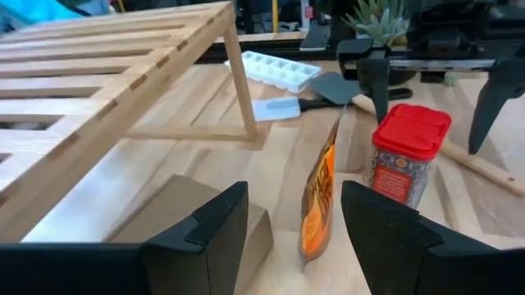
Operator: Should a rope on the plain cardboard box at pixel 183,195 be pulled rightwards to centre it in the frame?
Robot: yes
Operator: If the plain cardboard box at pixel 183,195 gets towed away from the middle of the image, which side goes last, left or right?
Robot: right
